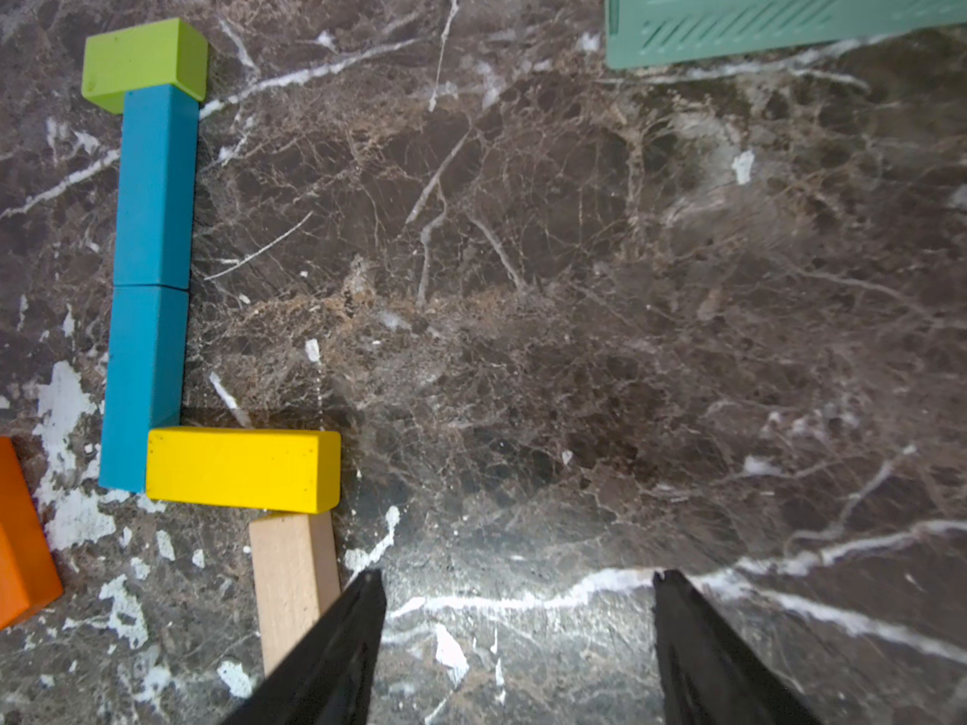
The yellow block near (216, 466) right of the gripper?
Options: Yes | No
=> No
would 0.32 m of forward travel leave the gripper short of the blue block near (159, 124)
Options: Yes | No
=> No
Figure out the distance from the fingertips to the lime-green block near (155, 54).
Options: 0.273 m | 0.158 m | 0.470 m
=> 0.273 m
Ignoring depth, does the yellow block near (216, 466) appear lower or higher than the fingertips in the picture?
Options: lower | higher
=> higher
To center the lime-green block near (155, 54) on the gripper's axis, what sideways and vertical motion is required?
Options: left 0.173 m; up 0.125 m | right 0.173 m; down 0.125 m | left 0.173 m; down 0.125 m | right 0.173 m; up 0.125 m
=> left 0.173 m; up 0.125 m
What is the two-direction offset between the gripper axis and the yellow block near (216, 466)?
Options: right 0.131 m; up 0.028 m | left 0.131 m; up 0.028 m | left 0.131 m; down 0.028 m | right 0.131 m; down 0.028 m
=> left 0.131 m; down 0.028 m
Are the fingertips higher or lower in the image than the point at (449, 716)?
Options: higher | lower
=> higher
